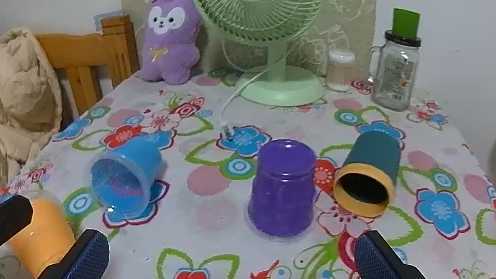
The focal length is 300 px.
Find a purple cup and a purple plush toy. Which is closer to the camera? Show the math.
Purple cup: at (282, 187), depth ≈ 24.8 cm
Purple plush toy: at (170, 52), depth ≈ 58.3 cm
Comparison: 24.8 < 58.3
Closer to the camera: purple cup
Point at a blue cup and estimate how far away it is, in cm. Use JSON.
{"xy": [124, 195], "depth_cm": 33.6}
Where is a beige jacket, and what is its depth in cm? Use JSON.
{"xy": [12, 117], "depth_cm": 63.7}
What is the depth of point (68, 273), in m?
0.075
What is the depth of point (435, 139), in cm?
41.6
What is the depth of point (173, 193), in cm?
34.0
